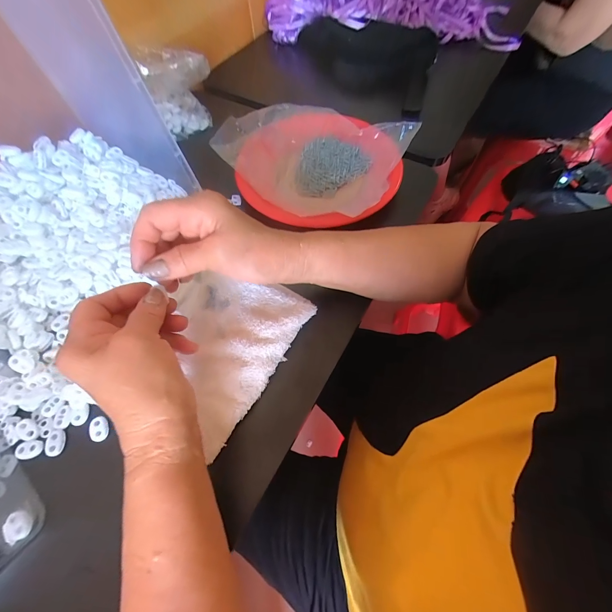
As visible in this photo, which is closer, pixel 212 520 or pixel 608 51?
pixel 212 520

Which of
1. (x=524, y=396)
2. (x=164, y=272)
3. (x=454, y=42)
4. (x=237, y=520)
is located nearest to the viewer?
(x=524, y=396)

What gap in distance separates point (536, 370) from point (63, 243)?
46.9 centimetres

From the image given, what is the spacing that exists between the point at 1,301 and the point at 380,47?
0.67 meters

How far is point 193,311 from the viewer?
33.3 centimetres

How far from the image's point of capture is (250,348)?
0.979ft

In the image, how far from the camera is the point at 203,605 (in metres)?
0.17

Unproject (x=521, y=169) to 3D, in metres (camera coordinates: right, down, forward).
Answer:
(0.558, -0.354, 0.781)

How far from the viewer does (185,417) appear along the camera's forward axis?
20.4 cm

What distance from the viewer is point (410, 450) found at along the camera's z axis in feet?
0.83

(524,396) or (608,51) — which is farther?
(608,51)

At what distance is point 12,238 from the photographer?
1.070 ft

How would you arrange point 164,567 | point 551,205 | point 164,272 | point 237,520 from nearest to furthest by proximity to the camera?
point 164,567 < point 164,272 < point 237,520 < point 551,205

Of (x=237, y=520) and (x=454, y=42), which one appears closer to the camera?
(x=237, y=520)

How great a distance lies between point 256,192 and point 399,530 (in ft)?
1.33

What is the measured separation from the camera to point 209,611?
0.17m

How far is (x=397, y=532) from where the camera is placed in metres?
0.22

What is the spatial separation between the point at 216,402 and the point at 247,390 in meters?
0.03

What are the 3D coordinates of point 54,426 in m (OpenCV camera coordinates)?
(-0.243, 0.117, 0.291)

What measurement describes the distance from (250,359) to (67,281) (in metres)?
0.23

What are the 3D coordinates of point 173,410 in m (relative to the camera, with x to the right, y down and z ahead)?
(-0.087, 0.069, 0.198)

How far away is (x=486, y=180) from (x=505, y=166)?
0.07 m

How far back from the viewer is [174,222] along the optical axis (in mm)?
227
